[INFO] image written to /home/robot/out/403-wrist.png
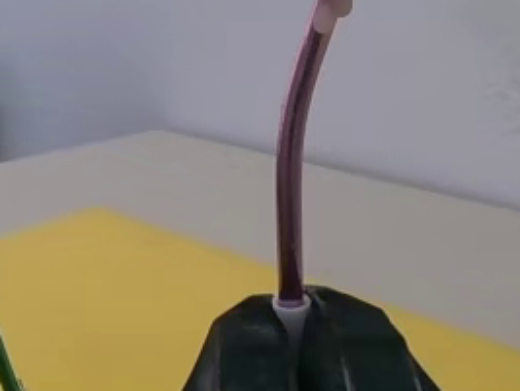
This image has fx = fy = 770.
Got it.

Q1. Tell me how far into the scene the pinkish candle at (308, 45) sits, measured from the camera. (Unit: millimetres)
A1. 92 mm

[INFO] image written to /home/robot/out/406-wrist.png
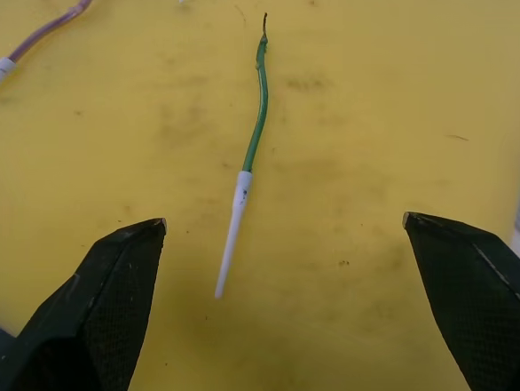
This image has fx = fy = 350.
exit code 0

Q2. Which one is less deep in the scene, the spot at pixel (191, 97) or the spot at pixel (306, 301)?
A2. The spot at pixel (306, 301)

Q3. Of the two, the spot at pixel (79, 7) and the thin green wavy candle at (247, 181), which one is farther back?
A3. The spot at pixel (79, 7)

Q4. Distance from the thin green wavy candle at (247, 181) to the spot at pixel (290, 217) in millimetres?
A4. 20 mm

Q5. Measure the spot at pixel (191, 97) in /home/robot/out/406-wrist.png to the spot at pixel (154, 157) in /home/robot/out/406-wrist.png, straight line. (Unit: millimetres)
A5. 30 mm

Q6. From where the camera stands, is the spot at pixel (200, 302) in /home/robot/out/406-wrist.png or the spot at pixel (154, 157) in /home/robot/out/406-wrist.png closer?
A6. The spot at pixel (200, 302) in /home/robot/out/406-wrist.png

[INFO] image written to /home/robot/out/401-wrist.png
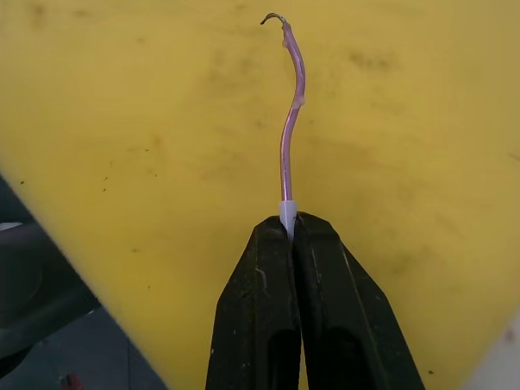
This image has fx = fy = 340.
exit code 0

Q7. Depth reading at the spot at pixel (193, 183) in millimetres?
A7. 128 mm

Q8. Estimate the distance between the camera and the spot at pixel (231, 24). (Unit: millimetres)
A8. 145 mm

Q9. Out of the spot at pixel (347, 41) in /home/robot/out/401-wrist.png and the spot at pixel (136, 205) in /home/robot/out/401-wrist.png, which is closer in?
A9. The spot at pixel (136, 205) in /home/robot/out/401-wrist.png

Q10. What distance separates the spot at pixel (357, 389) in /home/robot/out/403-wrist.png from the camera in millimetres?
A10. 71 mm

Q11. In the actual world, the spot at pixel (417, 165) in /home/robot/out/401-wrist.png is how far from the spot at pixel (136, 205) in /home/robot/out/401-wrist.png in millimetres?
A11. 109 mm

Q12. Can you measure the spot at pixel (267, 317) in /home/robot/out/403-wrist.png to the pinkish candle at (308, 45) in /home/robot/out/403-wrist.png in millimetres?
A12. 33 mm

